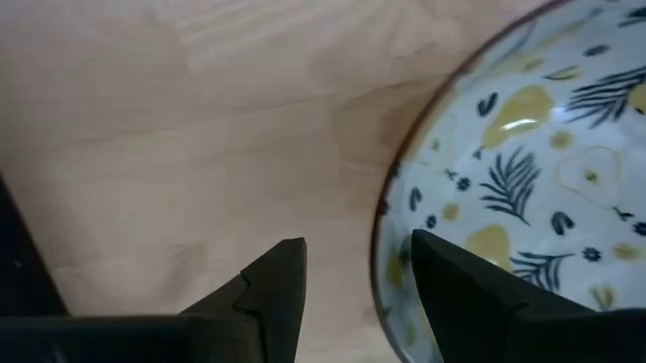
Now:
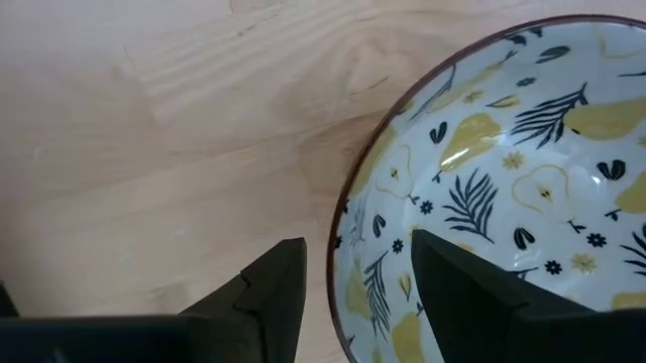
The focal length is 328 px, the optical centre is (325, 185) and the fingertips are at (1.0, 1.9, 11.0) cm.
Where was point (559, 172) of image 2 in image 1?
[611, 155]
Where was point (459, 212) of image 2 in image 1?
[497, 191]
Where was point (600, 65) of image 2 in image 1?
out of view
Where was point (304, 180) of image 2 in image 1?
[338, 146]
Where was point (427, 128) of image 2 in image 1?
[477, 99]
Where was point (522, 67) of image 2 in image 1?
[599, 31]
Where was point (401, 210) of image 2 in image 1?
[438, 185]
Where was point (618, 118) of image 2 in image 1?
out of view
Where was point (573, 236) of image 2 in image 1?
[618, 223]
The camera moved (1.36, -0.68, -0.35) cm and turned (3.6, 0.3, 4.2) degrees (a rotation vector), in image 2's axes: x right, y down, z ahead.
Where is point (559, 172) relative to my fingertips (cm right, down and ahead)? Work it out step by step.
In image 1: (611, 155)
Lens distortion: small
Without the rotation = (611, 155) rotated by (-3.6, -0.3, -4.2) degrees = (604, 155)
Parallax in x = 604 - 559 = 45 px
Pixels from centre = 604 - 325 = 279 px
Depth = (focal length × move right - pixels from centre × move ahead) / parallax = (328 × 1.36 - 279 × (-0.35)) / 45 = (446.08 - (-97.65)) / 45 = 543.73 / 45 = 12.1 cm
Right of the camera = (x - centre x) × depth / focal length = (559 - 325) × 12.1 / 328 = 8.6 cm
Down from the camera = (y - centre y) × depth / focal length = (172 - 185) × 12.1 / 328 = -0.5 cm
Offset = (right, down, depth) - fingertips = (8.6, -0.5, 12.1) - (1.0, 1.9, 11.0) = (7.6, -2.4, 1.1) cm
Between the fingers? no
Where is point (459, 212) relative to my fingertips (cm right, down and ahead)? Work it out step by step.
In image 1: (497, 191)
Lens distortion: small
Without the rotation = (497, 191) rotated by (-3.6, -0.3, -4.2) degrees = (496, 199)
Parallax in x = 496 - 459 = 37 px
Pixels from centre = 496 - 325 = 171 px
Depth = (focal length × move right - pixels from centre × move ahead) / parallax = (328 × 1.36 - 171 × (-0.35)) / 37 = (446.08 - (-59.85)) / 37 = 505.93 / 37 = 13.7 cm
Right of the camera = (x - centre x) × depth / focal length = (459 - 325) × 13.7 / 328 = 5.6 cm
Down from the camera = (y - centre y) × depth / focal length = (212 - 185) × 13.7 / 328 = 1.1 cm
Offset = (right, down, depth) - fingertips = (5.6, 1.1, 13.7) - (1.0, 1.9, 11.0) = (4.6, -0.8, 2.7) cm
Between the fingers? no
